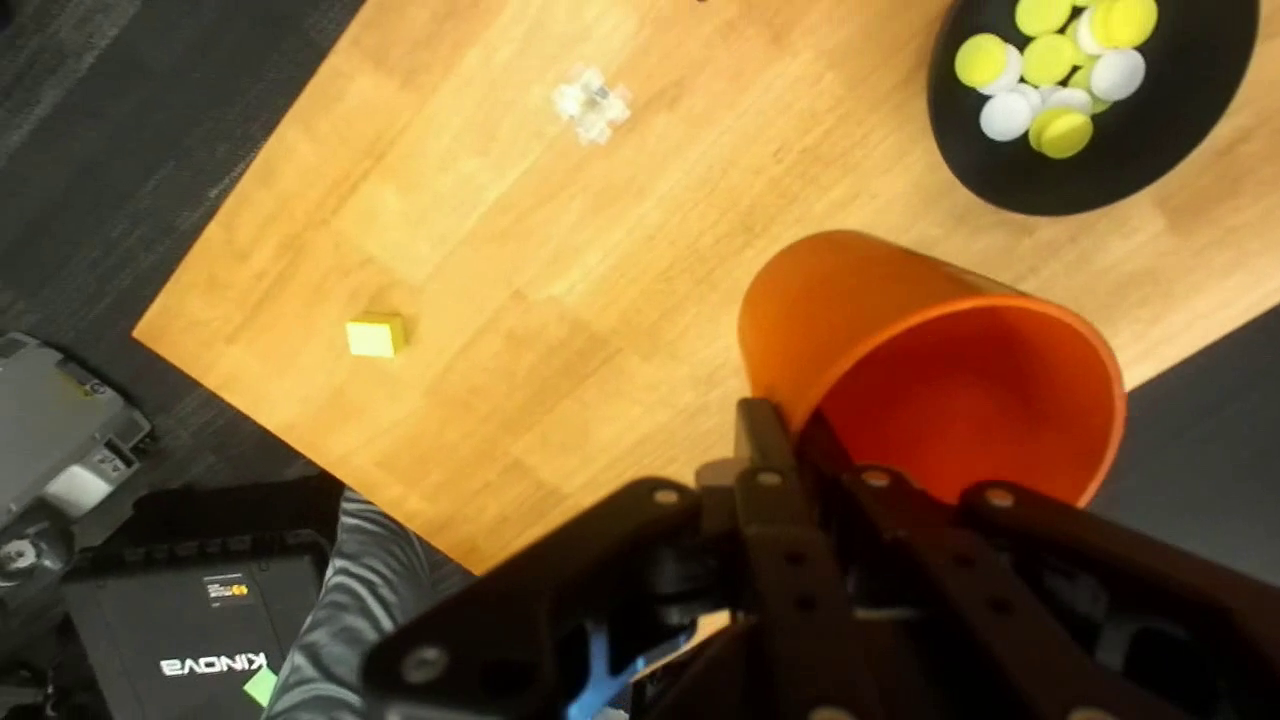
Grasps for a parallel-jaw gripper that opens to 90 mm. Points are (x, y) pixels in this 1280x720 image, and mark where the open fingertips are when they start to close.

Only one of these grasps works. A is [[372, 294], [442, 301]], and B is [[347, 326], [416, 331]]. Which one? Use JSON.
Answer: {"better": "B", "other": "slips"}

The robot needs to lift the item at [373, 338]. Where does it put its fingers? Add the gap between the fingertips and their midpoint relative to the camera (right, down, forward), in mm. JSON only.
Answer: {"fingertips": [[338, 329], [426, 334]], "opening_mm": 72, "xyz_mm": [-212, -26, 596]}

